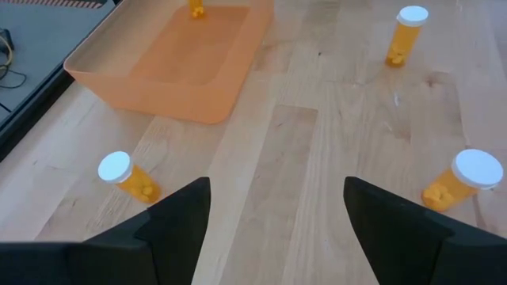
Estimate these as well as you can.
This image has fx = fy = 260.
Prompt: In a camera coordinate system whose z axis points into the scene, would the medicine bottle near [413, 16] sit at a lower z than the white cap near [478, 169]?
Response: no

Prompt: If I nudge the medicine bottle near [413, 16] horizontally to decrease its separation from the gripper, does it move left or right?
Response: left

